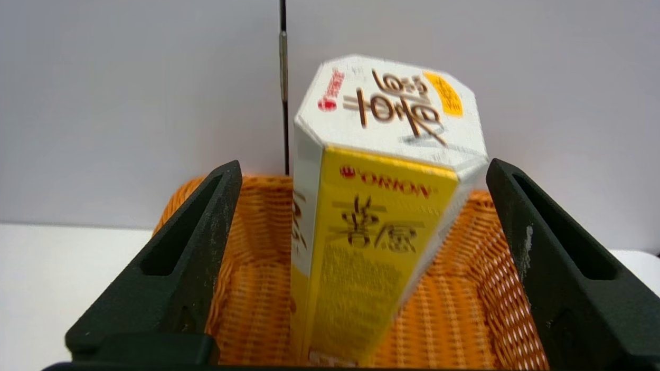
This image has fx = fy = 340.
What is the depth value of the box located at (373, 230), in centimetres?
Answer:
The depth is 12 cm.
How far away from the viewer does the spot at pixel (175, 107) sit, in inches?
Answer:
10 in or so.
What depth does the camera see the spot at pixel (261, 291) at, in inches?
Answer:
That's 12 in.
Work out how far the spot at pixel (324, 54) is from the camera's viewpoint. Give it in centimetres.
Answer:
The camera is 22 cm from the spot at pixel (324, 54).
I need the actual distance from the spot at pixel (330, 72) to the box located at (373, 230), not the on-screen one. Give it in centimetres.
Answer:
My estimate is 6 cm.
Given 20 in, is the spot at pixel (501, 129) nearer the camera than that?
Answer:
yes
